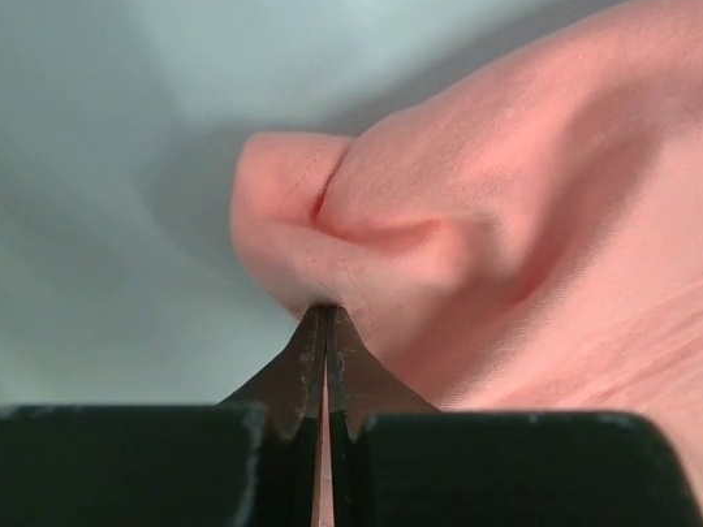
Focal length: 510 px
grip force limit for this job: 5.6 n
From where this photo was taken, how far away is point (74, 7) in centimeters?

roughly 11.2 centimeters

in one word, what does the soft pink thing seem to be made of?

fabric

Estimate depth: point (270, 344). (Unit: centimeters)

roughly 15.8 centimeters

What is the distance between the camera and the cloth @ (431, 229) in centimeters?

roughly 13.2 centimeters

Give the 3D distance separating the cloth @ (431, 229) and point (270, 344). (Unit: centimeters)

roughly 6.3 centimeters

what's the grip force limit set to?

5.6 n

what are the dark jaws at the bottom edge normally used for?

gripping and picking things up

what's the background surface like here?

it's a plain, smooth-looking surface in a pale grey-blue colour.

